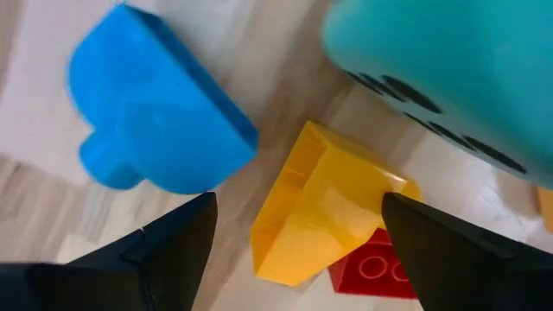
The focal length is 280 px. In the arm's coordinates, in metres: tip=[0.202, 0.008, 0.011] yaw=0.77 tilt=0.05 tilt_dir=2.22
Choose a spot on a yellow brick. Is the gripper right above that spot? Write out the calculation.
Yellow brick: pixel (324, 203)
Going straight down, the gripper lands at: (304, 207)
Offset right in the picture ≈ 0.006 m
Offset up in the picture ≈ 0.005 m
Picture right, in the arm's axes = (cos(yaw), sin(yaw)) = (cos(0.77), sin(0.77)) = (0.718, 0.696)
Picture up, in the arm's axes = (-sin(yaw), cos(yaw)) = (-0.696, 0.718)
Move = offset right × picture right + offset up × picture up = 0.006 × (0.718, 0.696) + 0.005 × (-0.696, 0.718) = (0.001, 0.008) m
Target = tip + move = (0.202, 0.008) + (0.001, 0.008) = (0.203, 0.016) m
Distance to move = √(0.001² + 0.008²) = 0.008 m
Lined up (within 0.02 m)? 0.008 < 0.02, so yes
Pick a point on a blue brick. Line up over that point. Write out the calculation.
Blue brick: pixel (155, 117)
Going straight down, the gripper lands at: (304, 207)
Offset right in the picture ≈ -0.051 m
Offset up in the picture ≈ 0.036 m
Picture right, in the arm's axes = (cos(yaw), sin(yaw)) = (cos(0.77), sin(0.77)) = (0.718, 0.696)
Picture up, in the arm's axes = (-sin(yaw), cos(yaw)) = (-0.696, 0.718)
Move = offset right × picture right + offset up × picture up = -0.051 × (0.718, 0.696) + 0.036 × (-0.696, 0.718) = (-0.062, -0.010) m
Target = tip + move = (0.202, 0.008) + (-0.062, -0.010) = (0.140, -0.002) m
Distance to move = √((-0.062)² + (-0.010)²) = 0.063 m
Lined up before moving (within 0.02 m)? 0.063 ≥ 0.02, so no
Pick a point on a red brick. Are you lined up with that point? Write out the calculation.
Red brick: pixel (375, 269)
Going straight down, the gripper lands at: (304, 207)
Offset right in the picture ≈ 0.036 m
Offset up in the picture ≈ -0.038 m
Picture right, in the arm's axes = (cos(yaw), sin(yaw)) = (cos(0.77), sin(0.77)) = (0.718, 0.696)
Picture up, in the arm's axes = (-sin(yaw), cos(yaw)) = (-0.696, 0.718)
Move = offset right × picture right + offset up × picture up = 0.036 × (0.718, 0.696) + (-0.038) × (-0.696, 0.718) = (0.052, -0.002) m
Target = tip + move = (0.202, 0.008) + (0.052, -0.002) = (0.254, 0.006) m
Distance to move = √(0.052² + (-0.002)²) = 0.052 m
Lined up (within 0.02 m)? 0.052 ≥ 0.02, so no
